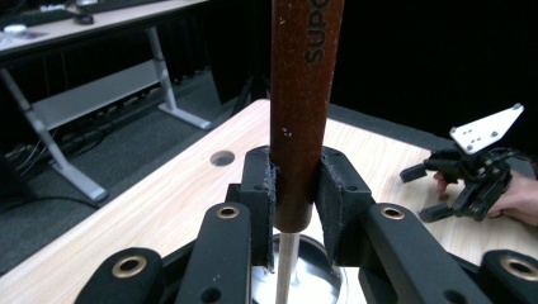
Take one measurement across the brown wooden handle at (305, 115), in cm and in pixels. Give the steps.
Physical size ~ 1.7 cm
Opposite edges: (271, 114), (327, 117)
Size in the image = sqrt((327 - 271)**2 + (117 - 114)**2) = 56 px
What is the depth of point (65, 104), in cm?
140.8
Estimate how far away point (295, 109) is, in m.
0.082
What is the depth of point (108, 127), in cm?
180.7
